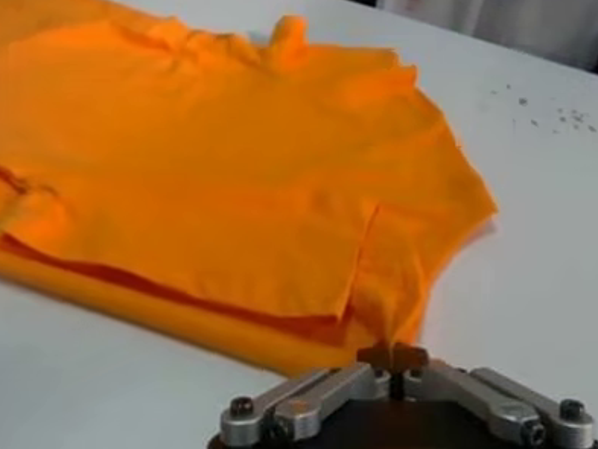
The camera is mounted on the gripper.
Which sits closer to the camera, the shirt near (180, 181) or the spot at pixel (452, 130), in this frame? the shirt near (180, 181)
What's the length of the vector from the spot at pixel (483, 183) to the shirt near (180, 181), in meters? 0.196 m
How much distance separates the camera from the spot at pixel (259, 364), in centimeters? 24.2 cm
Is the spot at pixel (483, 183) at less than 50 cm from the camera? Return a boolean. true
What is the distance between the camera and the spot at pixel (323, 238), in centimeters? 27.5 cm
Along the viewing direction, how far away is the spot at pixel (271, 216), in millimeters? 286 mm
